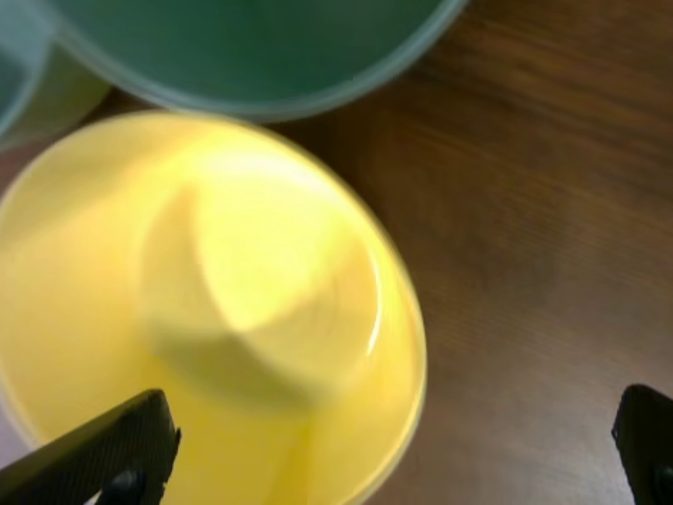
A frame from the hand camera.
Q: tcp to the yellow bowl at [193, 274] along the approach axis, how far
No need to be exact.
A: Approximately 0.07 metres
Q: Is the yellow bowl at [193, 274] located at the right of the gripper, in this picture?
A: No
